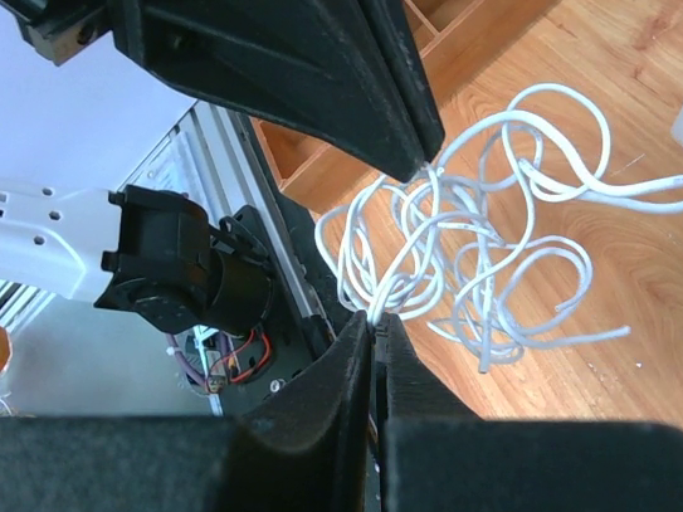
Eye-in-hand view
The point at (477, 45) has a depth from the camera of 40 cm.
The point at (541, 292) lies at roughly 33 cm from the camera.
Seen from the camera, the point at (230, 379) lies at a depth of 48 cm.
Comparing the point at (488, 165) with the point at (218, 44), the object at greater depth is the point at (488, 165).
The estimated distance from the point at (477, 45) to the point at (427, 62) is 4 cm.
